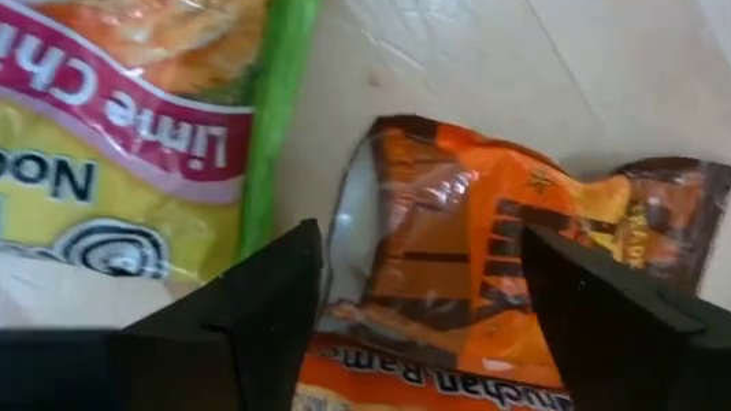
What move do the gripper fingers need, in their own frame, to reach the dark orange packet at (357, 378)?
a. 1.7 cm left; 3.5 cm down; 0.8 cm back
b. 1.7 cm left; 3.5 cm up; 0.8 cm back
a
